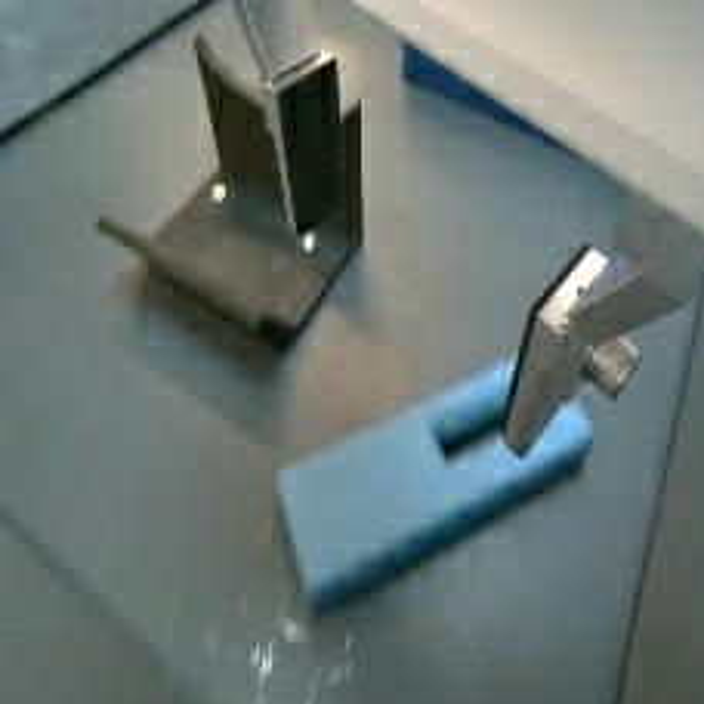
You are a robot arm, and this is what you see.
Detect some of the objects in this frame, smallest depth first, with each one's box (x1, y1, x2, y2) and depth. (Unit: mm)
1. blue plastic block: [278, 361, 593, 611]; 217 mm
2. black metal bracket: [96, 37, 364, 343]; 314 mm
3. dark blue object: [401, 43, 553, 142]; 413 mm

